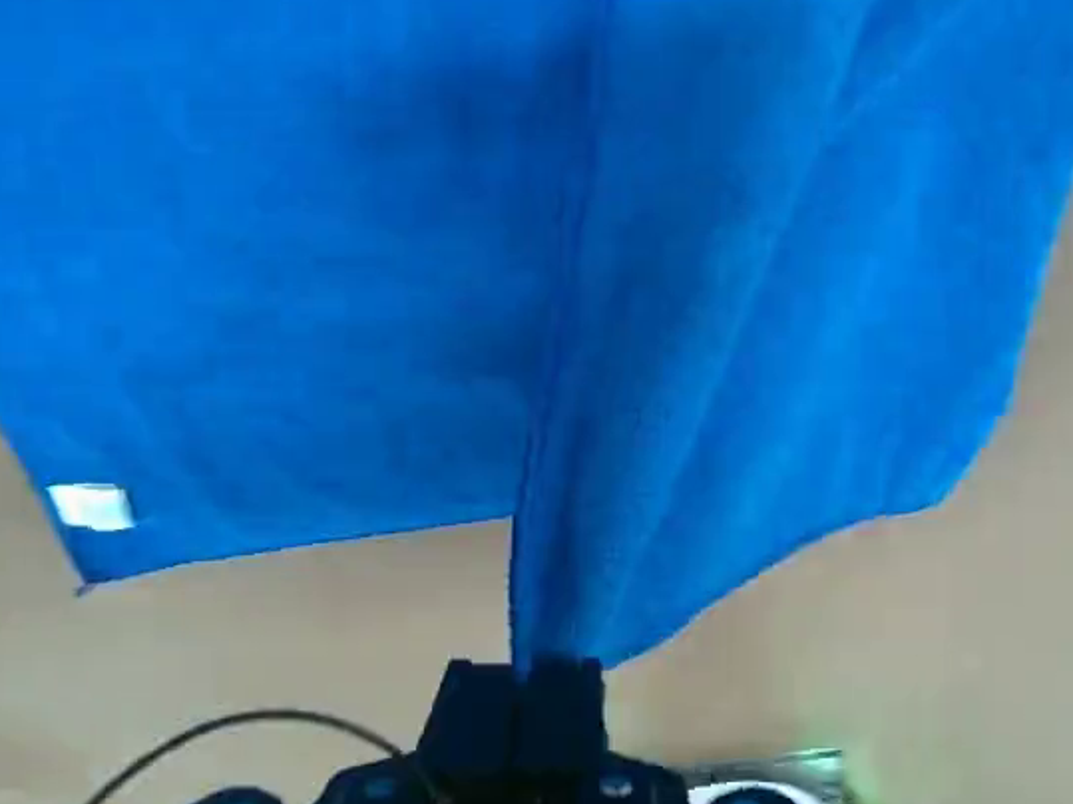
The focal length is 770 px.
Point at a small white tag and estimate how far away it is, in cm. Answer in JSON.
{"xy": [92, 504], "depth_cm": 36.1}
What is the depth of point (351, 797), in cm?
9.9
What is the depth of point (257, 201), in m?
0.287
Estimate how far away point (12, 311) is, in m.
0.309
